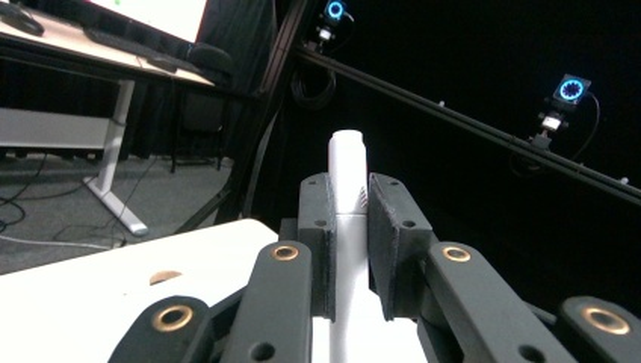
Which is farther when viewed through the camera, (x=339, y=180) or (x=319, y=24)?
(x=319, y=24)

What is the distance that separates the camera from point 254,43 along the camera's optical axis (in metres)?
2.60

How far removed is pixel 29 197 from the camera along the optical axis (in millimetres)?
1407

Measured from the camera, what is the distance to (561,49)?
0.98m

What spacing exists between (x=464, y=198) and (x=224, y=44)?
203.3cm

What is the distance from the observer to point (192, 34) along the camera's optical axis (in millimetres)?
1637

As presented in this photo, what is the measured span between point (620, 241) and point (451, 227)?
452 mm

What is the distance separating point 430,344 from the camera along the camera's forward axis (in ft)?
0.23

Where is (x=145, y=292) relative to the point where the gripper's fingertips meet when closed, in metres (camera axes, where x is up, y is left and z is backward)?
(-0.115, 0.202, -0.245)

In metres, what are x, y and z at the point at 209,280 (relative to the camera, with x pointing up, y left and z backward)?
(-0.125, 0.141, -0.416)

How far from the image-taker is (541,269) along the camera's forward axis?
3.329 feet

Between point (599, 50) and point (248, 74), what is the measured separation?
2298mm

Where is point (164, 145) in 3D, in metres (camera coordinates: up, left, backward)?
(0.240, 1.053, -2.201)

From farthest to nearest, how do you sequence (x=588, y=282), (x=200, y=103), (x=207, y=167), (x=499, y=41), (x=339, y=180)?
(x=207, y=167) > (x=200, y=103) > (x=499, y=41) > (x=588, y=282) > (x=339, y=180)

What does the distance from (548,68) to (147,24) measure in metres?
1.58

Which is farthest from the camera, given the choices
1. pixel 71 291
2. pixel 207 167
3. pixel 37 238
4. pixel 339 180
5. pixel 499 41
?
pixel 207 167

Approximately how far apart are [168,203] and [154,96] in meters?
0.69

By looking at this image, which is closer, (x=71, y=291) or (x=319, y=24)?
(x=71, y=291)

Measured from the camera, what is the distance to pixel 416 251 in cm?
7.8

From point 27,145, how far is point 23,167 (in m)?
0.33

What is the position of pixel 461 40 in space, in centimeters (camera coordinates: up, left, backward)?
(48.8, -48.6, -112.4)

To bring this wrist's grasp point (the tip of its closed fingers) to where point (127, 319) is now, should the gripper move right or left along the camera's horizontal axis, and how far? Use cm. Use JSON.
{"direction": "left", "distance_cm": 19.9}

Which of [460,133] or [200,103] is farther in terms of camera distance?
[200,103]

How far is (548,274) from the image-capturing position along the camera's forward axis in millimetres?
1005

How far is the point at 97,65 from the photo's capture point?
2.899ft

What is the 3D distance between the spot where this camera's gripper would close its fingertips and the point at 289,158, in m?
1.41

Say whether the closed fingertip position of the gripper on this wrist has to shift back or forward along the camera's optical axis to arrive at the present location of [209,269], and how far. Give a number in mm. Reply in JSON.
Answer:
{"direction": "forward", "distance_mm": 321}
